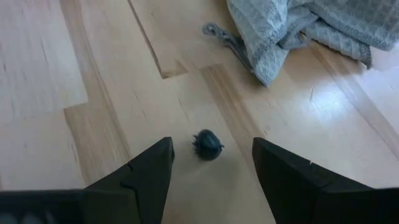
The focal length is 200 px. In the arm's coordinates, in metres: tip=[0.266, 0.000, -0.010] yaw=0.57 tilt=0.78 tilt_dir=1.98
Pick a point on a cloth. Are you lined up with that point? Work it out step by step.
Cloth: pixel (312, 28)
Going straight down, the gripper lands at: (217, 147)
Error right in the image ≈ 0.082 m
Error up in the image ≈ 0.100 m
Image right, in the arm's axes = (cos(yaw), sin(yaw)) = (cos(0.57), sin(0.57)) = (0.842, 0.540)
Image up, in the arm's axes = (-sin(yaw), cos(yaw)) = (-0.540, 0.842)
Move = error right × image right + error up × image up = 0.082 × (0.842, 0.540) + 0.100 × (-0.540, 0.842) = (0.015, 0.128) m
Target = tip + move = (0.266, 0.000) + (0.015, 0.128) = (0.281, 0.128) m
Length of the move = √(0.015² + 0.128²) = 0.129 m
Lined up (within 0.02 m)? 0.129 ≥ 0.02, so no
